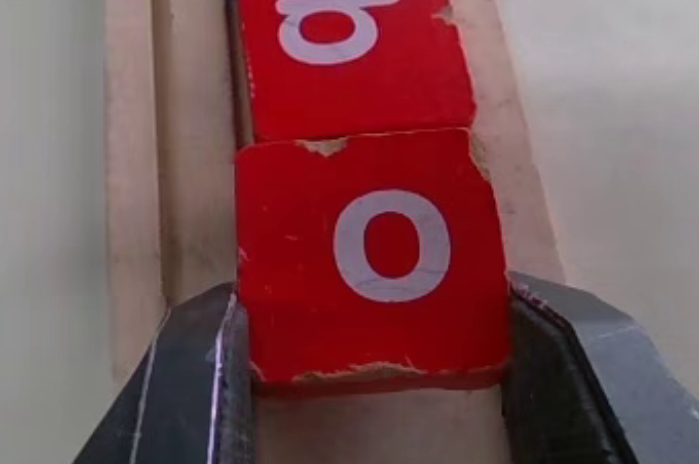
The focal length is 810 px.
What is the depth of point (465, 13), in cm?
12.0
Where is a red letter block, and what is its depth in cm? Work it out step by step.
Location: (375, 288)
Opposite edges: (238, 267), (505, 256)
Span in pixels = sqrt((505 - 238)^2 + (267 - 256)^2) = 267 px
Physical span: about 3.0 cm
Distance = focal length * physical span / span in pixels = 810 * 3.0 / 267 = 9.1 cm
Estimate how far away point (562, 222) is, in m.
0.12
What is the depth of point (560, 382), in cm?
7.6
